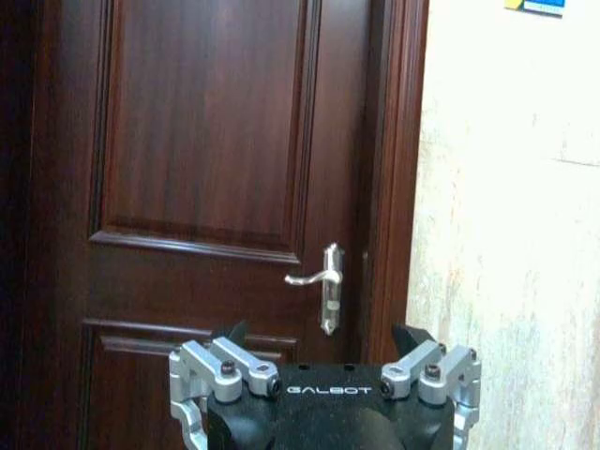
camera-to-silver door handle at (331, 277) distance: 24 inches
distance camera to point (199, 46): 25 inches
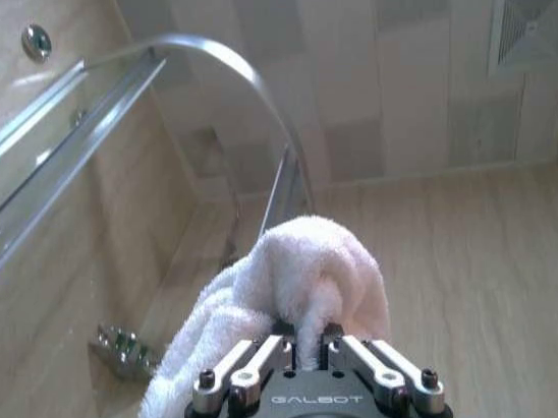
camera-to-point (116, 292) distance: 58 inches
distance camera to point (61, 24): 55 inches
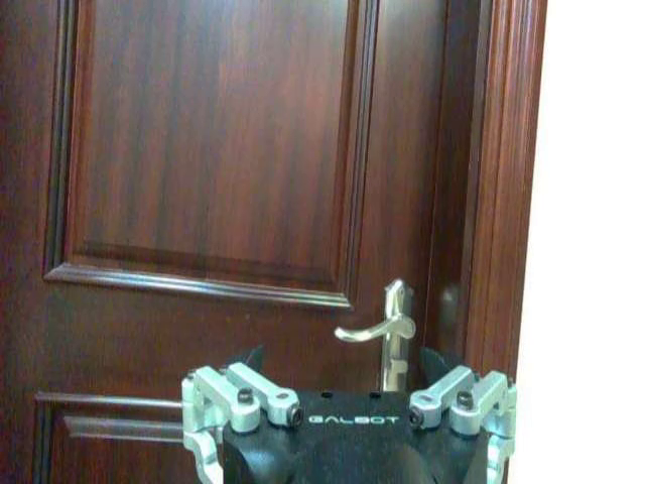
camera-to-handle at (388, 324) distance: 18 inches
distance camera to point (425, 272): 20 inches
